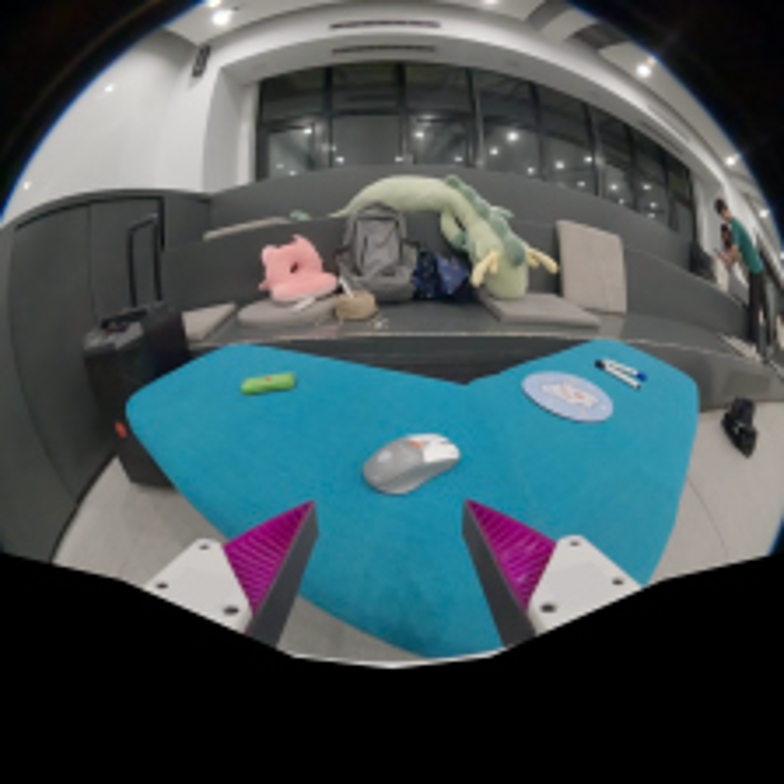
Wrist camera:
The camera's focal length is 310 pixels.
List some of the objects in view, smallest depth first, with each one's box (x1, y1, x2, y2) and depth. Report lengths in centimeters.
- silver computer mouse: [364, 434, 462, 494], 35.5 cm
- light blue round coaster: [522, 371, 612, 424], 52.5 cm
- green marker: [242, 371, 294, 396], 58.0 cm
- green dragon plush toy: [332, 175, 560, 301], 104.2 cm
- gray cushion: [182, 301, 238, 340], 104.3 cm
- gray cushion: [480, 287, 598, 329], 107.2 cm
- gray cushion: [238, 298, 336, 326], 107.9 cm
- gray backpack: [336, 203, 420, 301], 116.4 cm
- dark blue bag: [413, 248, 472, 301], 119.0 cm
- gray cushion: [556, 220, 626, 315], 124.5 cm
- pink plush pillow: [259, 234, 336, 301], 125.6 cm

